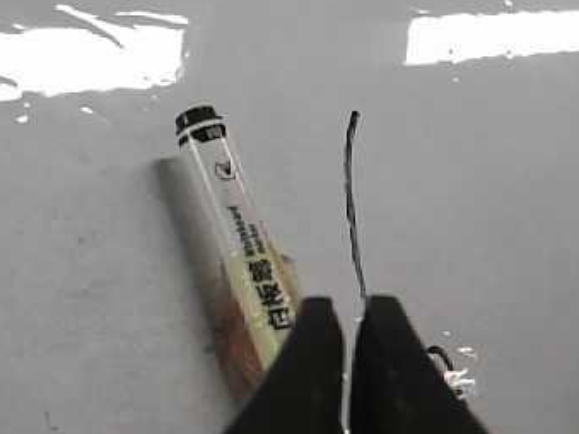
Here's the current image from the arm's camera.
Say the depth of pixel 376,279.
Roughly 29.6 cm from the viewpoint.
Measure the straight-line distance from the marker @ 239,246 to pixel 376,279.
Around 6.5 cm, point to point.
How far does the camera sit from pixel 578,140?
Estimated at 38.5 cm.
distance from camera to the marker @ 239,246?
It's roughly 25.0 cm from the lens.
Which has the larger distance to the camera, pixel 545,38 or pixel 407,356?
It's pixel 545,38.
